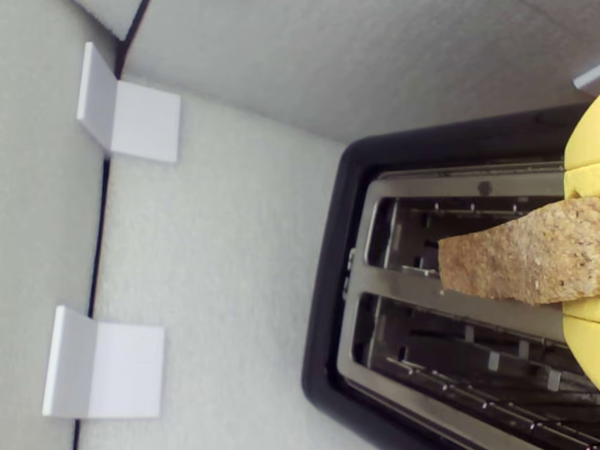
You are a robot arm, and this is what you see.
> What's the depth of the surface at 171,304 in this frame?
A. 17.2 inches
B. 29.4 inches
A
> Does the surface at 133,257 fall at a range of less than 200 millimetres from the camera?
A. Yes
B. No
B
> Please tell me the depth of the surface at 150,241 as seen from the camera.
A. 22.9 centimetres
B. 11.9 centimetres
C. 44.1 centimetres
C
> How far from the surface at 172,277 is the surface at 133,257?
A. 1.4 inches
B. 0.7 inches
A
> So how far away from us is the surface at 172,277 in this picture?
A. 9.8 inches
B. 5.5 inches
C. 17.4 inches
C
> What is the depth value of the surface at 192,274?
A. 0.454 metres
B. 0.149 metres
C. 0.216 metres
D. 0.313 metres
A
